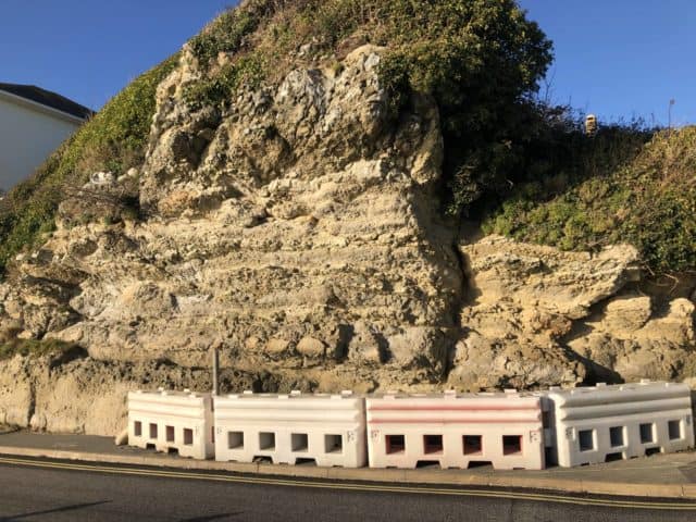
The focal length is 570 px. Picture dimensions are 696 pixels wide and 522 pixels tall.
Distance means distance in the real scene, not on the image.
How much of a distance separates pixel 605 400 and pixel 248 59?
9080mm

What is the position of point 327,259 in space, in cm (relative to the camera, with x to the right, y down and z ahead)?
(-38, -3, 1067)

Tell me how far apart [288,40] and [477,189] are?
486 centimetres

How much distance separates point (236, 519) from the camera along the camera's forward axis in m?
5.72

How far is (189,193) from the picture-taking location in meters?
11.5

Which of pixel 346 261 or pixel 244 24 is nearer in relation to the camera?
pixel 346 261

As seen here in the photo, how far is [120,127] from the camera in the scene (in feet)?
48.6

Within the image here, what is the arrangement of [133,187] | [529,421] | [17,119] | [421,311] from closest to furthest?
[529,421] < [421,311] < [133,187] < [17,119]

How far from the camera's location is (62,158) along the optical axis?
16.9 meters

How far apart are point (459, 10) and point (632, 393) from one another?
758cm

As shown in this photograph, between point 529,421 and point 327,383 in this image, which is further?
point 327,383

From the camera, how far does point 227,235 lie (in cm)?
1130

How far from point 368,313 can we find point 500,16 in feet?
20.7

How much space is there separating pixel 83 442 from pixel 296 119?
6.84m

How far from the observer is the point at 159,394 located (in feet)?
29.4

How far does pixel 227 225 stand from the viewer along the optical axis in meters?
11.4

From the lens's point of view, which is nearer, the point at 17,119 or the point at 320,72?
the point at 320,72

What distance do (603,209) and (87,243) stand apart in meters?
10.6

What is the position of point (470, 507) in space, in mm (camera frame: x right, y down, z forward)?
(1264, 2544, 5883)

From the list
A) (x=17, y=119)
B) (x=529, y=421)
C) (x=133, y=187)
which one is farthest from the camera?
(x=17, y=119)

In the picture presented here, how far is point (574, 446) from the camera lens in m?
7.09

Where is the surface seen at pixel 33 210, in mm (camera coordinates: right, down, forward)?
(-8036, -1291, 14539)

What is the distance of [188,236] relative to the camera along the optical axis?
11664 mm
